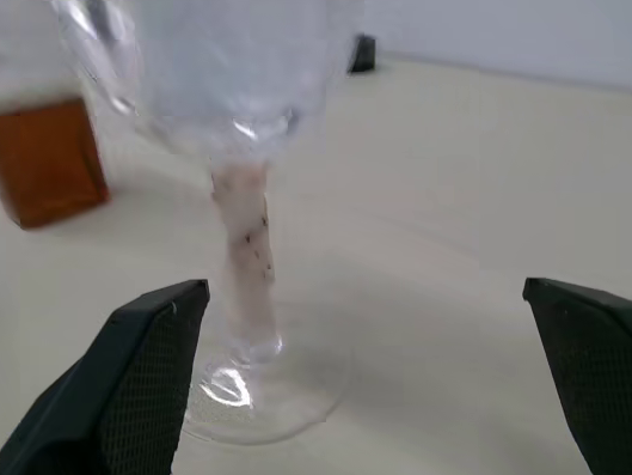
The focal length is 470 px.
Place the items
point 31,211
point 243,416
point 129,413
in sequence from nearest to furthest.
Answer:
point 129,413, point 243,416, point 31,211

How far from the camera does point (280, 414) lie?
149mm

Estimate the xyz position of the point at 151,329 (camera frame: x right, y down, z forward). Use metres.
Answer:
(-0.025, 0.014, 0.071)

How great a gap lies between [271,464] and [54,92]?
0.224 metres

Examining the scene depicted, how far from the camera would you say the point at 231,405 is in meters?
0.151

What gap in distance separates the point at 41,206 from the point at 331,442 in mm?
215

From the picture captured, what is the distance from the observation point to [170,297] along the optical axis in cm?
8.3

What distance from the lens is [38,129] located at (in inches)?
9.89

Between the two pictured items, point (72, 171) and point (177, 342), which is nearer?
point (177, 342)

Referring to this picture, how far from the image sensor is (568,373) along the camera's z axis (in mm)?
85

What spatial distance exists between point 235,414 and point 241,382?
0.013 meters

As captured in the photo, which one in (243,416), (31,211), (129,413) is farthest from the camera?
(31,211)

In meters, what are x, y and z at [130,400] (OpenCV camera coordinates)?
(-0.025, 0.022, 0.064)

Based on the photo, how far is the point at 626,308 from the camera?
0.073 metres

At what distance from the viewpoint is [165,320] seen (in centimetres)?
7.6

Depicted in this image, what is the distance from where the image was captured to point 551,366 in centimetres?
9.1

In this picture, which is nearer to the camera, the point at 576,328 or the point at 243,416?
the point at 576,328

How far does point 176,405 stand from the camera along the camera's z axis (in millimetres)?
80

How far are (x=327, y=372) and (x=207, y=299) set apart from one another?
2.95 inches

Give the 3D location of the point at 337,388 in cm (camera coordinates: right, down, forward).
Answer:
(0.7, 5.1, 15.7)
